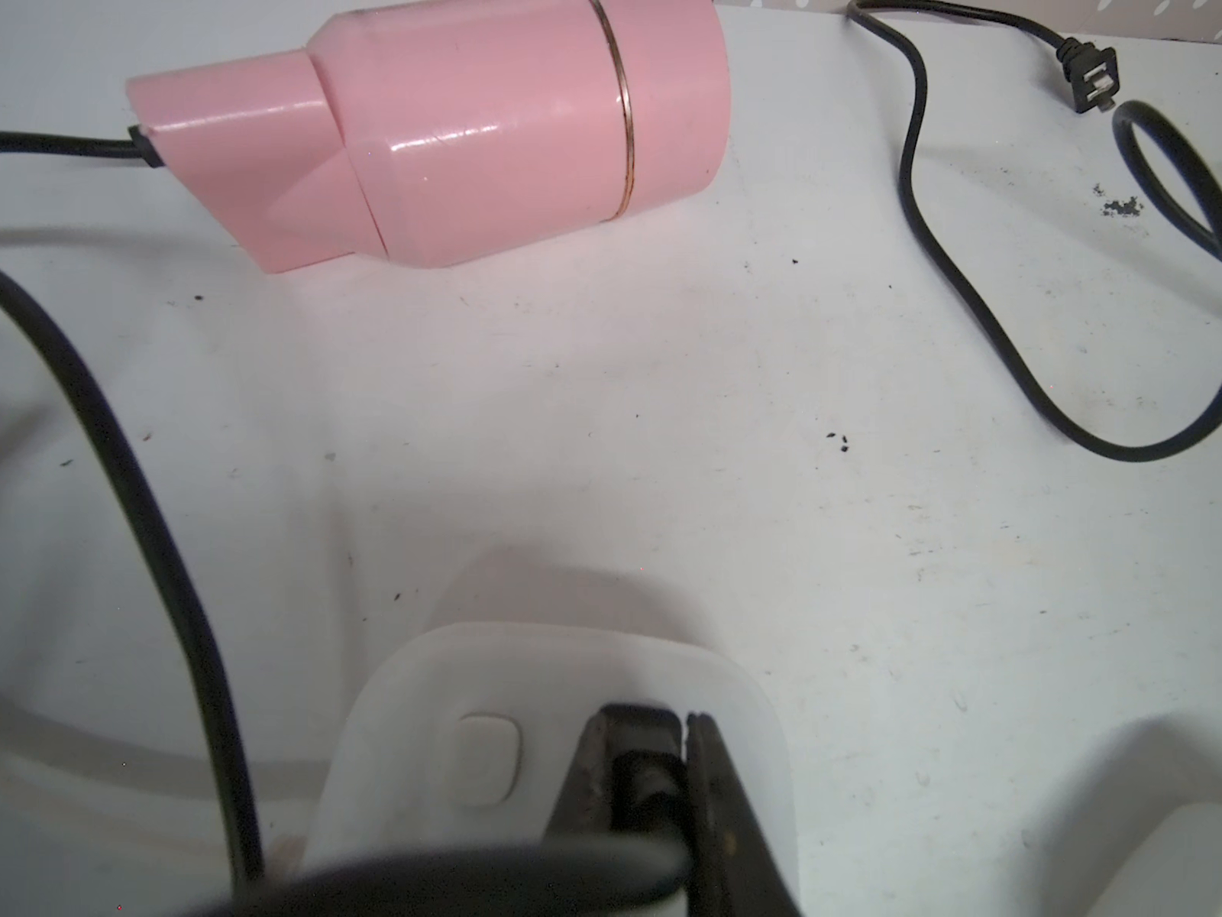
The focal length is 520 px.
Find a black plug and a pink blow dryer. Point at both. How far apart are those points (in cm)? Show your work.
Black plug: pixel (1090, 68), depth ~ 27.2 cm
Pink blow dryer: pixel (459, 128), depth ~ 14.3 cm
Offset in the image plane ~ 30.6 cm
Depth offset = 27.2 - 14.3 = 12.9 cm
Total distance = sqrt(offset in the image plane**2 + depth offset**2) = sqrt(30.6**2 + 12.9**2) = 33.2 cm
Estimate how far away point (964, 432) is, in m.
0.193
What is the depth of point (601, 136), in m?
0.156
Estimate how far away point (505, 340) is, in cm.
17.8
